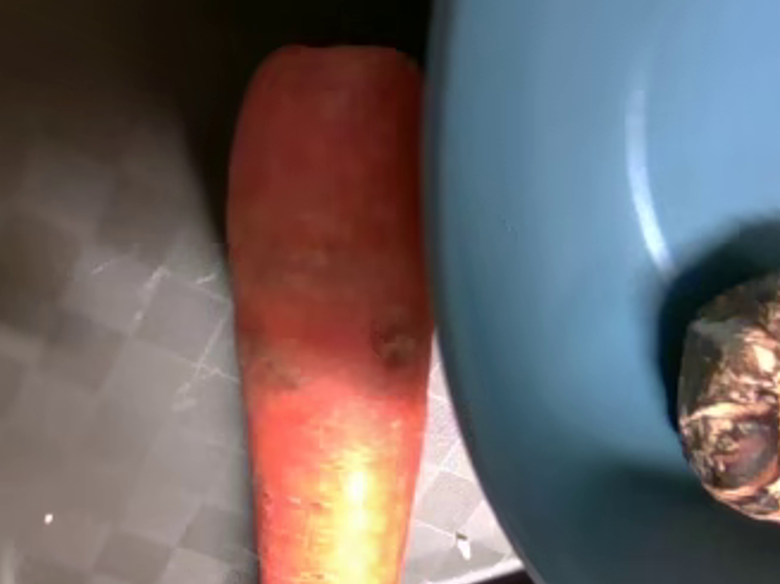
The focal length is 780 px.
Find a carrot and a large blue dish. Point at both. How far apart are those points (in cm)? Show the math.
Carrot: pixel (327, 256), depth: about 9.5 cm
Large blue dish: pixel (709, 96), depth: about 11.6 cm
Offset in the image plane: about 6.4 cm
Depth offset = 11.6 - 9.5 = 2.1 cm
Straight-line distance = sqrt(offset in the image plane^2 + depth offset^2) = sqrt(6.4^2 + 2.1^2) = 6.7 cm
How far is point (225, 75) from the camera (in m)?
0.112
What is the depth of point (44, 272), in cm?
12.3
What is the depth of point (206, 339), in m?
0.130
